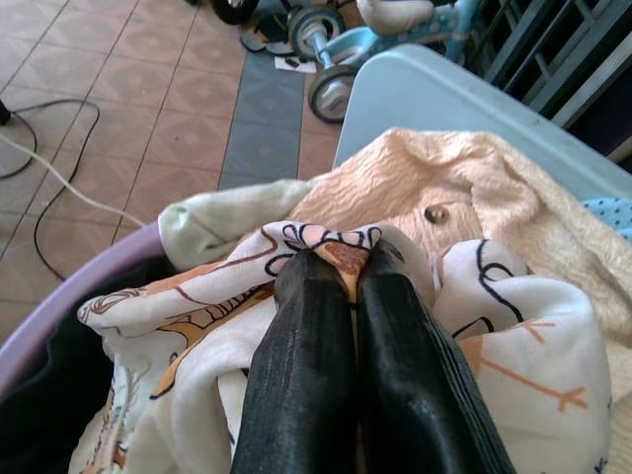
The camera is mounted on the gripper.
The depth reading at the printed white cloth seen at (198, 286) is 12 centimetres.
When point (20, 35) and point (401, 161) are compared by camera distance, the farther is point (20, 35).
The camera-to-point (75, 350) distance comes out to 19 centimetres.
